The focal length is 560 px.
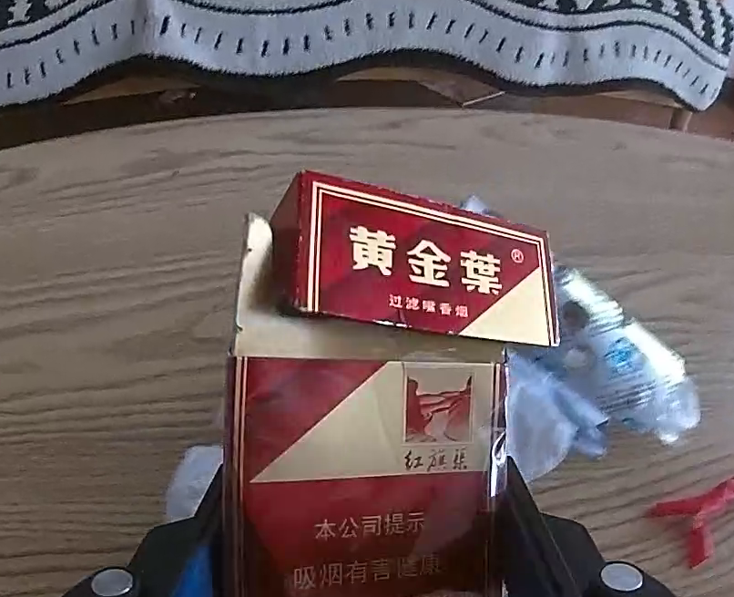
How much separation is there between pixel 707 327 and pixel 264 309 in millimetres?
267

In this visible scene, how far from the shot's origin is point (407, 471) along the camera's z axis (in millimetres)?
94

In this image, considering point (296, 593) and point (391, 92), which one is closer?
point (296, 593)

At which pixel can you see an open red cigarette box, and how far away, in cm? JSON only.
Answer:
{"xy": [359, 518], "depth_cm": 9.1}

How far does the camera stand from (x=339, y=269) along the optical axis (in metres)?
0.09

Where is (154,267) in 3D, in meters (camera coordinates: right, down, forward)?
(-0.105, -0.016, 0.264)

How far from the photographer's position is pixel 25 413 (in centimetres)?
20.0

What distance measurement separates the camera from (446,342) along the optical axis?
0.326ft

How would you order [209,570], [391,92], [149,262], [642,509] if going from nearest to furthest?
[209,570], [642,509], [149,262], [391,92]

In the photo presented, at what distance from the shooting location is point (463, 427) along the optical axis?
9.8 centimetres

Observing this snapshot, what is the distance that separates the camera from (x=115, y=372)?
0.720ft

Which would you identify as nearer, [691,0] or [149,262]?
[149,262]

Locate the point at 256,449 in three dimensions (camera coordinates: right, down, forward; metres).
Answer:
(-0.018, 0.024, 0.087)

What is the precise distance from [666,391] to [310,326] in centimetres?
15.8

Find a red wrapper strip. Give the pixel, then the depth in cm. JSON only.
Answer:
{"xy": [722, 499], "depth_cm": 18.3}

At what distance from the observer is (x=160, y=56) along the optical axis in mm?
716

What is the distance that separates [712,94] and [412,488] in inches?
45.45

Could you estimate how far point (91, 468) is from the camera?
188 millimetres

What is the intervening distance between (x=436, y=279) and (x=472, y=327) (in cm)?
1.1
